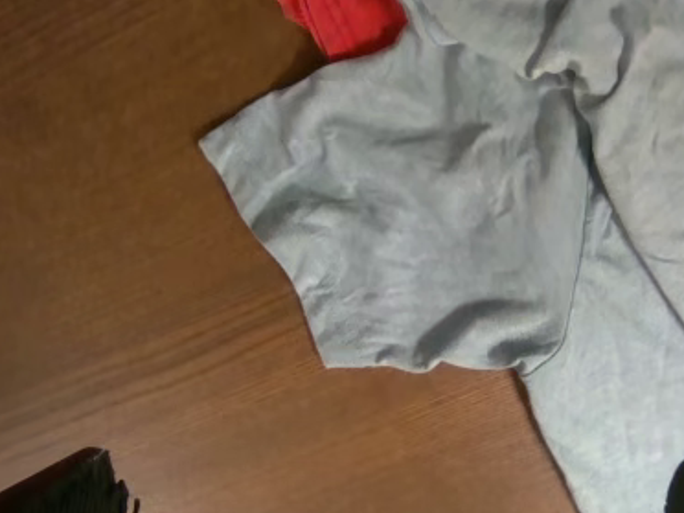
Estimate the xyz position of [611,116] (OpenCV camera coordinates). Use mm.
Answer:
(118, -61, 252)

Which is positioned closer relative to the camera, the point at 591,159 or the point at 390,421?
the point at 591,159

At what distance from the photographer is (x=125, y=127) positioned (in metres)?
0.304

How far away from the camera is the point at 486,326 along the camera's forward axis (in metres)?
0.310

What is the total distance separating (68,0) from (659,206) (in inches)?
11.68

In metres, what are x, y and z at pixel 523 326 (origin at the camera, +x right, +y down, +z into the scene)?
(0.095, 0.037, 0.307)

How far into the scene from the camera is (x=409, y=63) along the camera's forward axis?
0.909ft

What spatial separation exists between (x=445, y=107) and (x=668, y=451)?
23.3 centimetres

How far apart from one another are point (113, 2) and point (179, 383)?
197 millimetres

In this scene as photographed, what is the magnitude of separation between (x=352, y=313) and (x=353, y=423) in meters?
0.069

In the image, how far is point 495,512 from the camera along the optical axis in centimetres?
35.3

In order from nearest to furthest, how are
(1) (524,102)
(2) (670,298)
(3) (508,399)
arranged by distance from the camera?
(1) (524,102) → (2) (670,298) → (3) (508,399)

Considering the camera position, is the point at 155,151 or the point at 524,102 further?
the point at 155,151

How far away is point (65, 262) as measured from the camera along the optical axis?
0.325 meters

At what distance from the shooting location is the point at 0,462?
36.1 centimetres

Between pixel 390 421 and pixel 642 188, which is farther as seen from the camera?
pixel 390 421

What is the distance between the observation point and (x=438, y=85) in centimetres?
27.9

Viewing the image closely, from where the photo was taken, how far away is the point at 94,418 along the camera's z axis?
1.146 ft

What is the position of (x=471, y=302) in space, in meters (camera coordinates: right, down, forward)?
(0.069, 0.024, 0.311)

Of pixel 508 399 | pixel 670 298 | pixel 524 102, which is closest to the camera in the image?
pixel 524 102

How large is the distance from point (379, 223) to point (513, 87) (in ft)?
0.300

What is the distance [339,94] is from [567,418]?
21.3 cm

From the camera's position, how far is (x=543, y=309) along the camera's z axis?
30.2 centimetres
